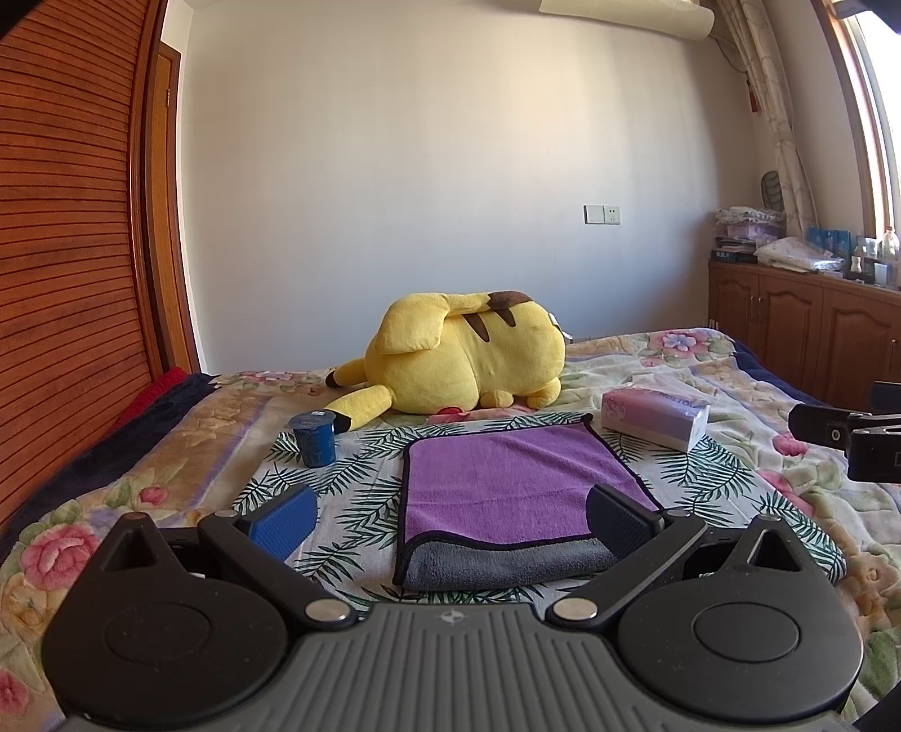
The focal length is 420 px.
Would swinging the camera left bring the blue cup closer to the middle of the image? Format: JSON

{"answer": "yes"}

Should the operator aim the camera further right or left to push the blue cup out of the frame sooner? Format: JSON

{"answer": "right"}

